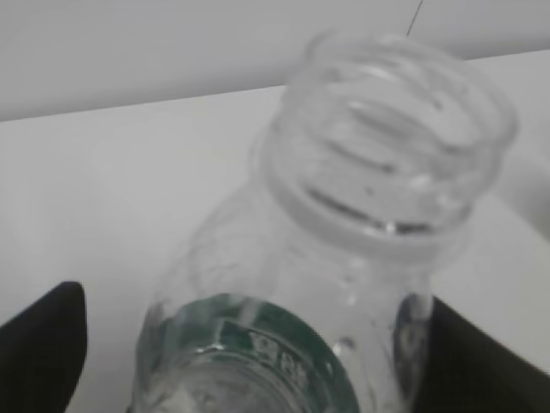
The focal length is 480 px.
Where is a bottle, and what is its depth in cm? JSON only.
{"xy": [423, 123], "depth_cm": 41.1}
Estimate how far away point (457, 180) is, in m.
0.353
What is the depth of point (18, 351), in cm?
8.5
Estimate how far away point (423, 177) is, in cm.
34.8
